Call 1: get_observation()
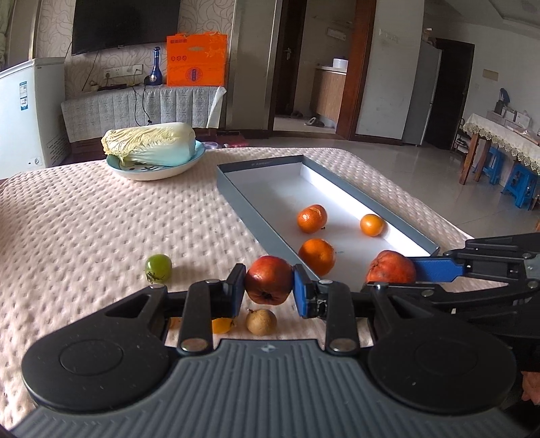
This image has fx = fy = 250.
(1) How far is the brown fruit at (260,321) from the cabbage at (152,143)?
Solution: 373mm.
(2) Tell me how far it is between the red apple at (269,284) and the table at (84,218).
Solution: 322mm.
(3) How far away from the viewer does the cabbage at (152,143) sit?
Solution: 415mm.
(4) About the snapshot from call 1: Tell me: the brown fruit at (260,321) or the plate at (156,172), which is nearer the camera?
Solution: The brown fruit.
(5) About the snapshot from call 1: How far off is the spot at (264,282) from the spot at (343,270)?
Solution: 167mm.
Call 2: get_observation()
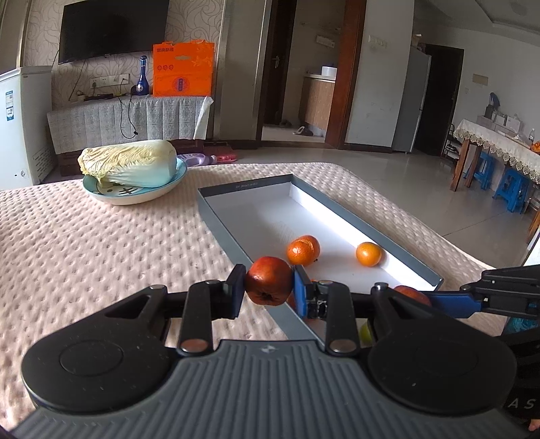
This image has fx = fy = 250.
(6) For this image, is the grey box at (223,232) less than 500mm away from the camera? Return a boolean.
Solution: True
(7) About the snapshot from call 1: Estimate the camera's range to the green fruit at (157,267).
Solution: 228mm.
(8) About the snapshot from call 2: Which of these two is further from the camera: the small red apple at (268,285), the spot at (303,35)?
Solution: The spot at (303,35).
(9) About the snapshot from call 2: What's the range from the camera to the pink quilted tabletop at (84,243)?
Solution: 277mm.
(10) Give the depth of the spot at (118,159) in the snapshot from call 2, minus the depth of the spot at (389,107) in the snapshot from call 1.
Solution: -2185mm.
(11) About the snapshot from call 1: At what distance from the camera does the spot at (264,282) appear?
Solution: 138mm.
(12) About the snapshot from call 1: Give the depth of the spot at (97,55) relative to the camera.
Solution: 1399mm.
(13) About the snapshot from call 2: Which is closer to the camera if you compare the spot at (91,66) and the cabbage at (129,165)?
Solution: The cabbage at (129,165).
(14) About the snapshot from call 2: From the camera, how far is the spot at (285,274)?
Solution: 142mm.
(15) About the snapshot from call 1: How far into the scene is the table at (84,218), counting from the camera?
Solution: 302mm.
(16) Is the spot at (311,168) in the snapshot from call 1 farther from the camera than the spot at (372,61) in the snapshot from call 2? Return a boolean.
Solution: False
